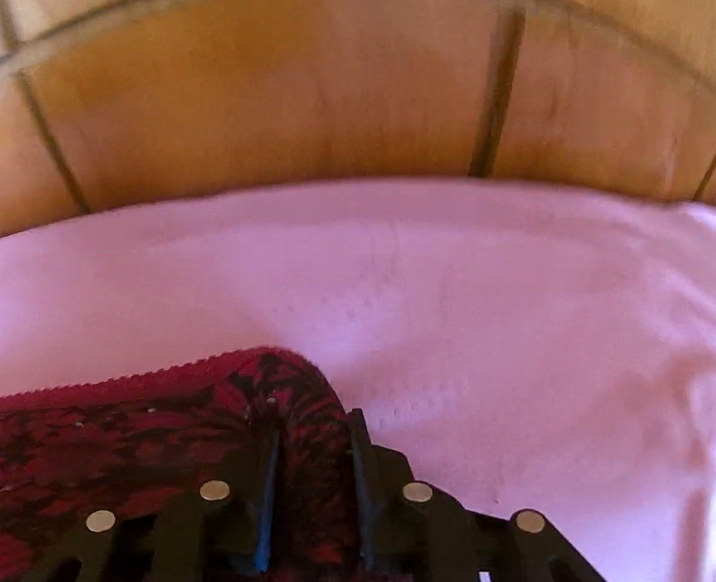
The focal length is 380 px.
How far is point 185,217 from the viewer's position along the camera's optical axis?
26.7 cm

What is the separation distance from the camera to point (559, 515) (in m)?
0.140

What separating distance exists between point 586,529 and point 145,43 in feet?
1.422

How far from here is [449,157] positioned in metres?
0.355

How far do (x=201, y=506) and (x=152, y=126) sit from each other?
12.92 inches

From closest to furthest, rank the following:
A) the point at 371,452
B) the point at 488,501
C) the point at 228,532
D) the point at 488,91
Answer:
the point at 228,532 → the point at 371,452 → the point at 488,501 → the point at 488,91

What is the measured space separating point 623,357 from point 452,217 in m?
0.165

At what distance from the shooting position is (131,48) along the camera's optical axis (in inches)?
8.59

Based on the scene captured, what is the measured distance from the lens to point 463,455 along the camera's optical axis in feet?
0.543

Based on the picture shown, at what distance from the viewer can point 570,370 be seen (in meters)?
0.201

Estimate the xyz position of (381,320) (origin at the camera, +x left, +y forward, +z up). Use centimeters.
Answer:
(-1.4, 21.5, -1.7)

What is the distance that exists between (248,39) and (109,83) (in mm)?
126

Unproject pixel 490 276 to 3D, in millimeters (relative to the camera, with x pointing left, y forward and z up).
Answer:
(-89, 241, 11)

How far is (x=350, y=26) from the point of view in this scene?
0.247 meters

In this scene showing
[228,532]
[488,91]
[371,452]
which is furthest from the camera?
[488,91]

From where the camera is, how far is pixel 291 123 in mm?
308

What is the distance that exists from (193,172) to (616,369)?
387mm

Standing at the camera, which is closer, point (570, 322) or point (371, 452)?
point (371, 452)

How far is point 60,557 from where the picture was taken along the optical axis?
0.132 feet

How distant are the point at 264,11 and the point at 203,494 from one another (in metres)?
0.307

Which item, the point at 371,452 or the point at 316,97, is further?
the point at 316,97

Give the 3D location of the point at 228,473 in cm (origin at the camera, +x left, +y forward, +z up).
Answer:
(3.1, 7.9, -4.4)

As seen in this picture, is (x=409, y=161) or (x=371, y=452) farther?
(x=409, y=161)
